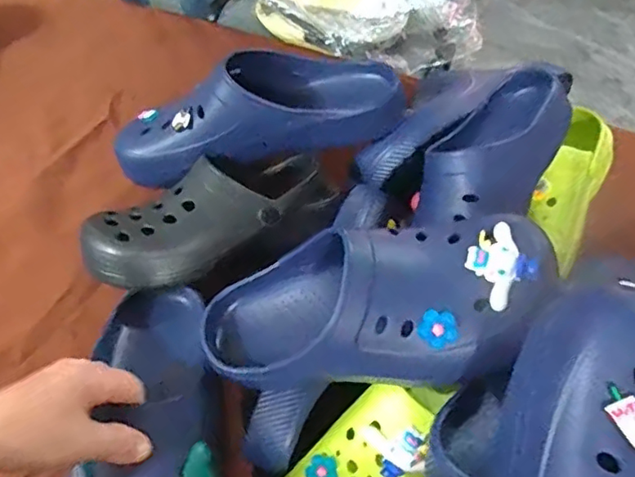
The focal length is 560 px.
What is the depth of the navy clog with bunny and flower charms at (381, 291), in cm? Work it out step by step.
Edge pixels: (204, 323), (553, 289)
Physical size ≈ 24.5 cm
Size in the image = √((553 - 204)² + (323 - 289)²) = 351 px
Depth = focal length · physical size / size in the image = 560 · 24.5 / 351 = 39.1 cm
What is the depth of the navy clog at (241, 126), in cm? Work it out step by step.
Edge pixels: (113, 147), (400, 82)
Physical size ≈ 30.8 cm
Size in the image = √((400 - 113)² + (147 - 82)²) = 294 px
Depth = focal length · physical size / size in the image = 560 · 30.8 / 294 = 58.7 cm
